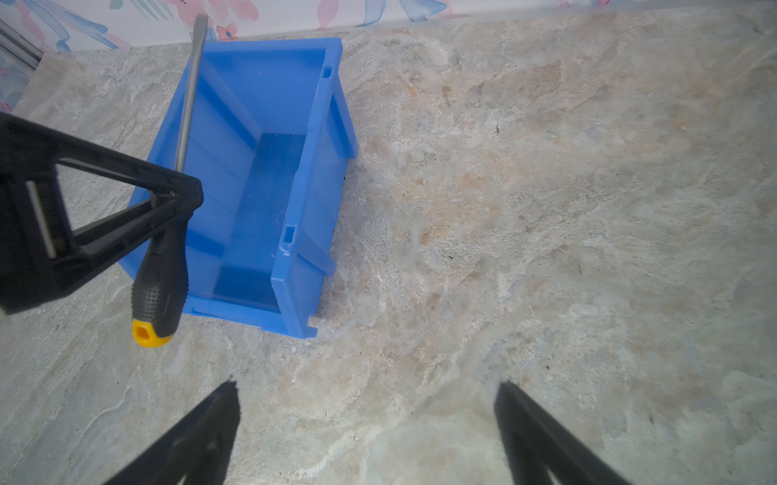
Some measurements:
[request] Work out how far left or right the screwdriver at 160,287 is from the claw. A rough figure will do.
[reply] left by 12 cm
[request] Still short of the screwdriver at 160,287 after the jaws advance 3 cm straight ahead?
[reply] yep
